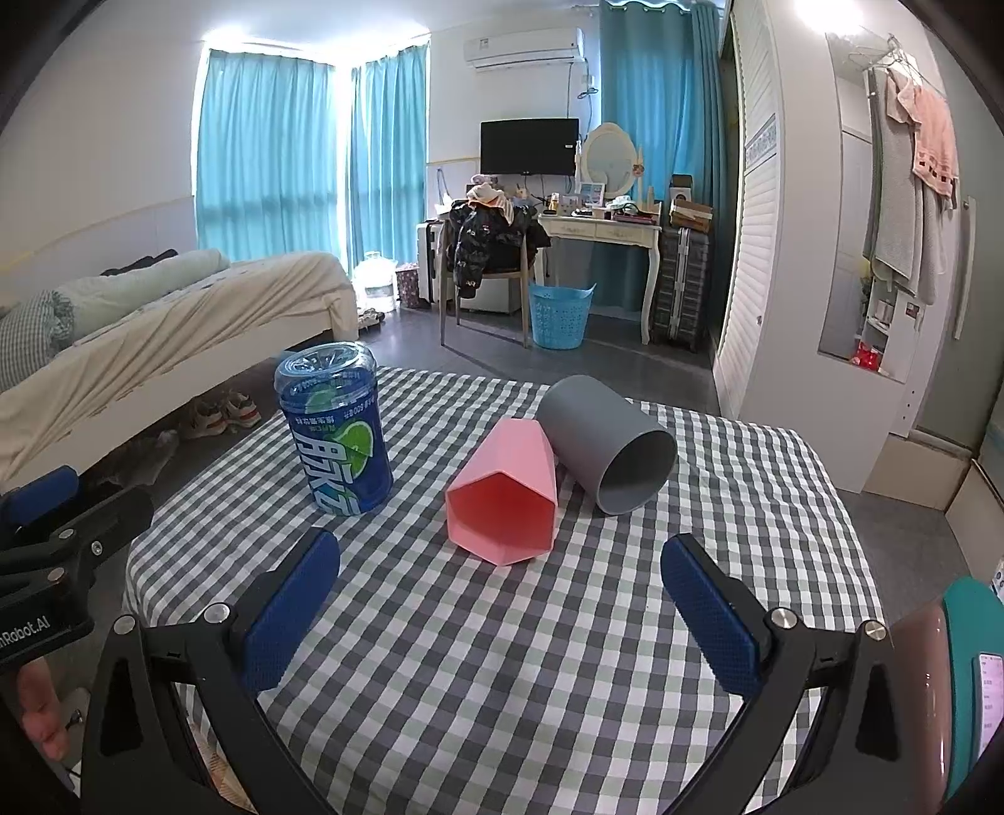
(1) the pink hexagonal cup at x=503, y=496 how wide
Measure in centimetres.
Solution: roughly 6.2 cm
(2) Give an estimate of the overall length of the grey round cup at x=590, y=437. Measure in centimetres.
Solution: roughly 11.4 cm
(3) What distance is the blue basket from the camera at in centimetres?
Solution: roughly 193.8 cm
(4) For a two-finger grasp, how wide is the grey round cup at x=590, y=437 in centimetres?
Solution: roughly 6.5 cm
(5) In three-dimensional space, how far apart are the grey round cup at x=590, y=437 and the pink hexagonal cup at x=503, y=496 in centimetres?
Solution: roughly 8.0 cm
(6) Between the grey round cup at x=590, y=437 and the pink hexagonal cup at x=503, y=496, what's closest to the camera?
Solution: the pink hexagonal cup
